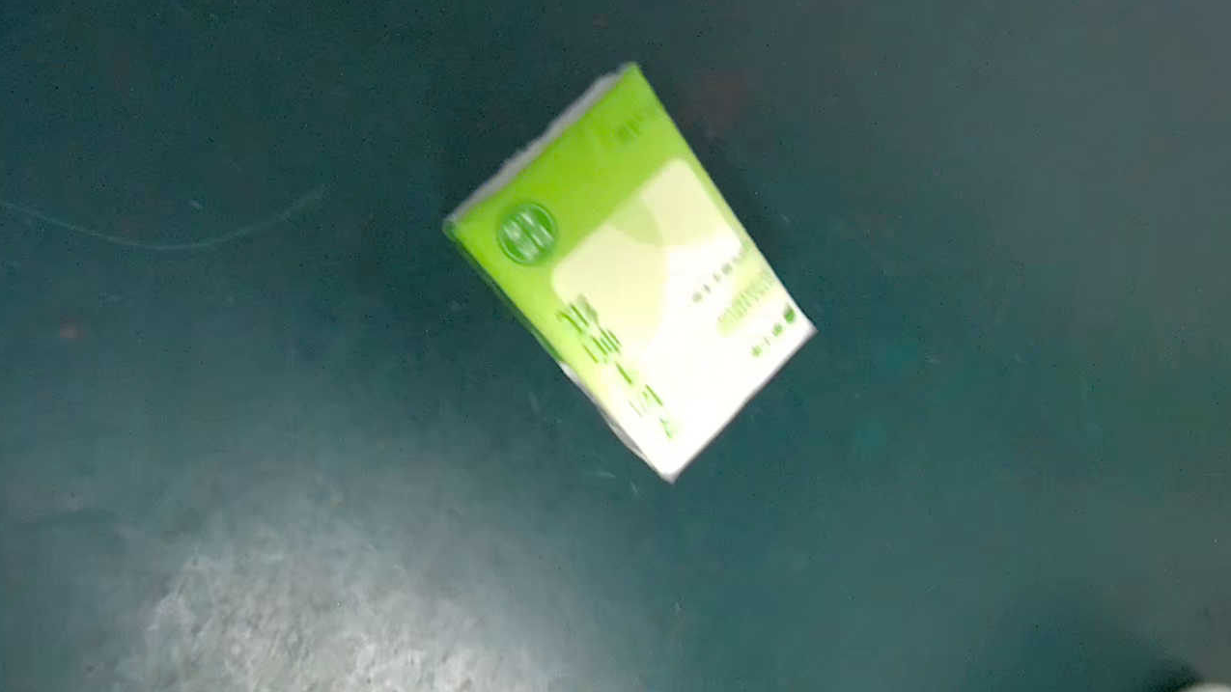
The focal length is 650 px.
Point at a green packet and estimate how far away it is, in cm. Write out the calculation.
Position in the image: (604, 236)
Endpoints: (535, 141), (751, 396)
Size in the image = sqrt((751 - 535)^2 + (396 - 141)^2) = 334 px
Physical size: about 7.2 cm
Distance from the camera = focal length * physical size / size in the image = 650 * 7.2 / 334 = 14.0 cm
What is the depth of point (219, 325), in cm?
14.1
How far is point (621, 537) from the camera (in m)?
0.182
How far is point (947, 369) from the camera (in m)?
0.209
